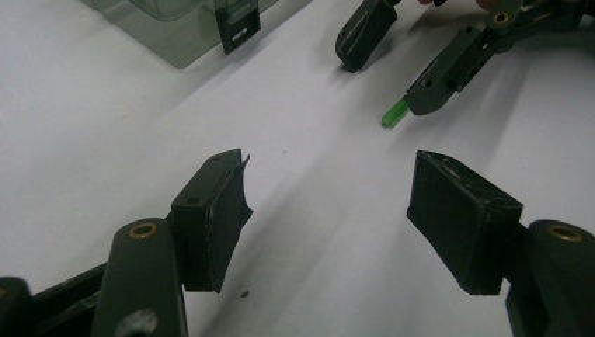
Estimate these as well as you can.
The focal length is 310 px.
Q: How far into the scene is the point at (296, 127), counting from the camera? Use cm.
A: Roughly 15.5 centimeters from the viewpoint.
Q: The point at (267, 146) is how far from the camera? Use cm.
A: Somewhere near 14.7 centimeters.
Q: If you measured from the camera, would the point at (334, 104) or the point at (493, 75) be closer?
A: The point at (334, 104) is nearer.
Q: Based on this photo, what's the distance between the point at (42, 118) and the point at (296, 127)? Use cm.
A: About 11.7 centimeters apart.
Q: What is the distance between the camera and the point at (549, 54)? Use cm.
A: Roughly 20.8 centimeters from the viewpoint.
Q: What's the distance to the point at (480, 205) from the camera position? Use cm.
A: 6.4 centimeters.
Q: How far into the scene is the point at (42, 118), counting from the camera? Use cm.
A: It's 13.8 centimeters away.
